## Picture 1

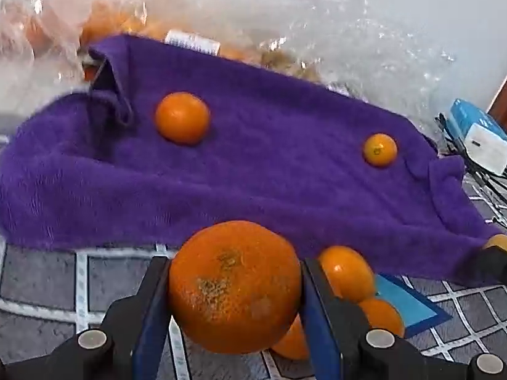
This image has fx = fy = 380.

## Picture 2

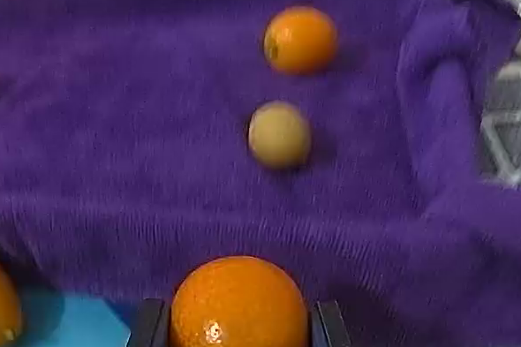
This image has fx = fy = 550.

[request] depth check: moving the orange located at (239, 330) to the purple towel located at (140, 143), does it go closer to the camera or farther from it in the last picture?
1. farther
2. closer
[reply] 1
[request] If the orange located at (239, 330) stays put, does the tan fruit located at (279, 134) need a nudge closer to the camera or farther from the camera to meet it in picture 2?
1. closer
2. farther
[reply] 1
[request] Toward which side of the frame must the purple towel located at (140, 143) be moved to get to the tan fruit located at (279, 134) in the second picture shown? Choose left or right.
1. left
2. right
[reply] 2
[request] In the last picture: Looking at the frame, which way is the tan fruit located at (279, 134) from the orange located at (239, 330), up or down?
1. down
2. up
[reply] 2
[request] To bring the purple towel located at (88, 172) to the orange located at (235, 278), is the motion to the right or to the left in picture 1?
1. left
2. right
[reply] 2
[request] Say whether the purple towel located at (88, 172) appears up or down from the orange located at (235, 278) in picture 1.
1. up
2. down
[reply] 1
